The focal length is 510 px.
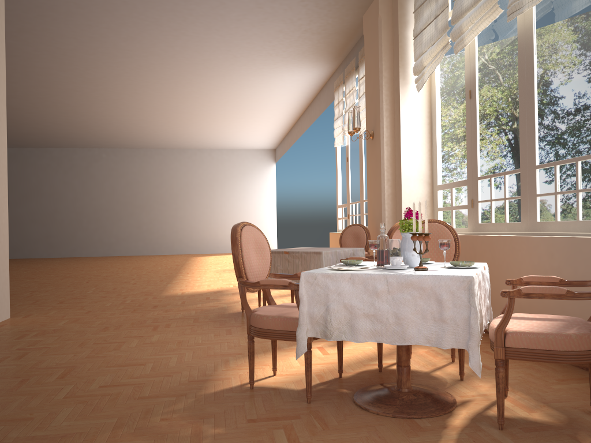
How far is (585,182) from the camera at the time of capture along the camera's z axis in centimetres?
327

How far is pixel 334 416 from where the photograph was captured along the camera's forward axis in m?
2.40

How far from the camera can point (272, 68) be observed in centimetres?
990

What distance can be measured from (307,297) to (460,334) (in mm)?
697

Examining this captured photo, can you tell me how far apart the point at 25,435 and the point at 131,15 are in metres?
6.60

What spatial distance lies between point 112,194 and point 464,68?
16467 mm

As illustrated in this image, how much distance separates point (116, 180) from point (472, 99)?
54.4ft

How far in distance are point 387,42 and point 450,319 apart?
4.27 meters

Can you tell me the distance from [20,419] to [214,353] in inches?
56.7

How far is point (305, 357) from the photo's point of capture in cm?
257

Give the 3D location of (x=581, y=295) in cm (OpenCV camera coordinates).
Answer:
(115, 27, 207)

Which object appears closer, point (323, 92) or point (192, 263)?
point (323, 92)

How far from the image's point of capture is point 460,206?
16.0ft

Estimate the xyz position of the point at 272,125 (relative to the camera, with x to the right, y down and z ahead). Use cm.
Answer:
(-68, -307, 1534)

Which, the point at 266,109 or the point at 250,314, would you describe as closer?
the point at 250,314

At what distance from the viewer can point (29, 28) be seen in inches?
306

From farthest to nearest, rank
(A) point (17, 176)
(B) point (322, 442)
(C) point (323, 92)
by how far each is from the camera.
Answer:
(A) point (17, 176) > (C) point (323, 92) > (B) point (322, 442)

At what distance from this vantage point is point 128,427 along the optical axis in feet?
7.59

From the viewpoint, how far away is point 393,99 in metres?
5.64

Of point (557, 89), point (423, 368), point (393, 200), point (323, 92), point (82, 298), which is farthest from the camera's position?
point (323, 92)

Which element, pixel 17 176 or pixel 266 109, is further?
pixel 17 176

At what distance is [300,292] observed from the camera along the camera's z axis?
240cm

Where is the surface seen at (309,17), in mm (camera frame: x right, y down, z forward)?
(209, -3104, 7557)
